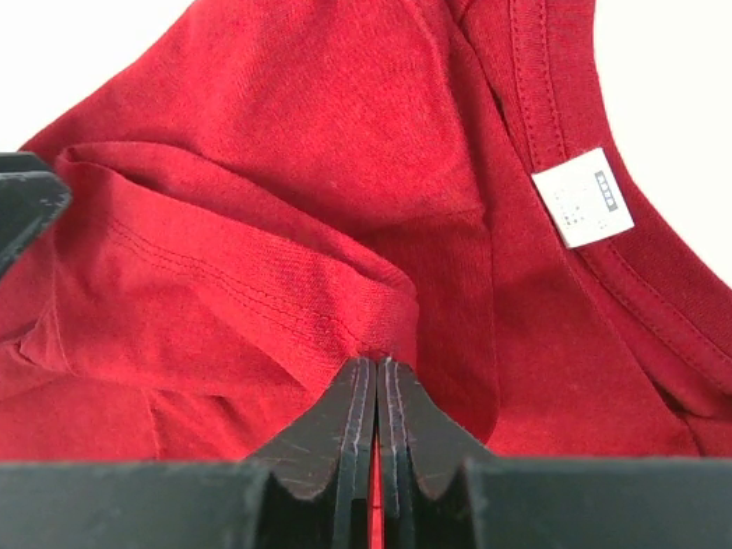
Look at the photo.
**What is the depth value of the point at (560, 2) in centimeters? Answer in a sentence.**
From the lens, the point at (560, 2) is about 15.6 cm away.

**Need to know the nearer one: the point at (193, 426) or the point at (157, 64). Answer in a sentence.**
Checking the point at (193, 426) against the point at (157, 64), the one with less depth is the point at (157, 64).

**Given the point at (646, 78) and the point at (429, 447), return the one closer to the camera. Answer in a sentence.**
Between the point at (646, 78) and the point at (429, 447), the lens is nearest to the point at (429, 447).

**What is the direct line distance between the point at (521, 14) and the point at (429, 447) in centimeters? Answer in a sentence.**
Measured point to point, the point at (521, 14) and the point at (429, 447) are 13.0 cm apart.

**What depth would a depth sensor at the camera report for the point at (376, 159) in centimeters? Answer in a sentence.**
In this image, the depth of the point at (376, 159) is roughly 17.6 cm.

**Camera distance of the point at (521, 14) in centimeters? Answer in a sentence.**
The point at (521, 14) lies at roughly 15.8 cm from the camera.

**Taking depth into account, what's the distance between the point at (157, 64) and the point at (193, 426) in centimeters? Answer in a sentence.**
The real-world distance between the point at (157, 64) and the point at (193, 426) is approximately 14.9 cm.

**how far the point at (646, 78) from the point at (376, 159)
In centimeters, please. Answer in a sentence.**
The distance of the point at (646, 78) from the point at (376, 159) is about 8.2 cm.

